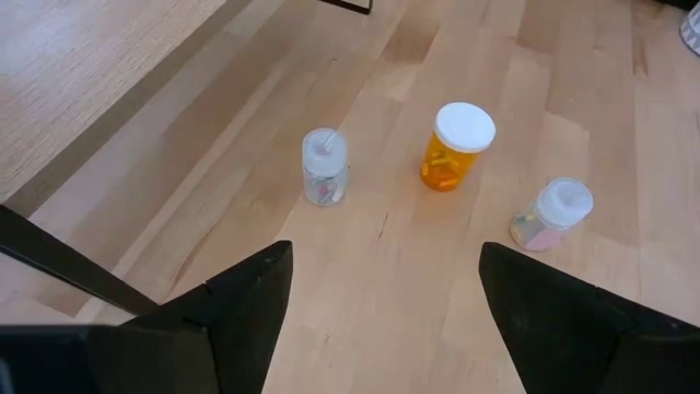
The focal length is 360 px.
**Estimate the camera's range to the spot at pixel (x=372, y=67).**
around 39.5 cm

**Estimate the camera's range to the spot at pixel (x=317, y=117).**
around 34.9 cm

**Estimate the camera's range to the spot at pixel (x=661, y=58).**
around 45.9 cm

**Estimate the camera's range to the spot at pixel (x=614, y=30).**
around 48.4 cm

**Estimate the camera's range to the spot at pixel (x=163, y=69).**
around 16.2 cm

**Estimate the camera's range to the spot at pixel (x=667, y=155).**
around 36.8 cm

